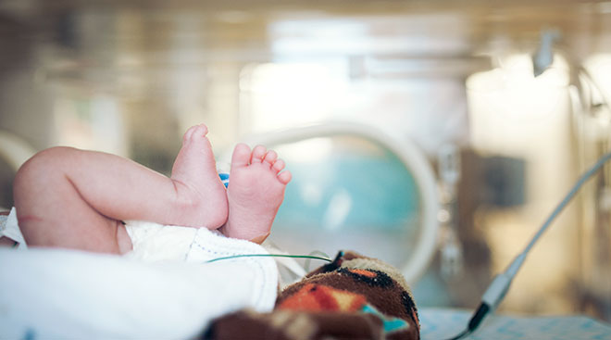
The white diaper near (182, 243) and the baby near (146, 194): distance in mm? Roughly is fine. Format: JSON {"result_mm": 45}
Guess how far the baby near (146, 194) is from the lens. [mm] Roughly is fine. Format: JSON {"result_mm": 421}
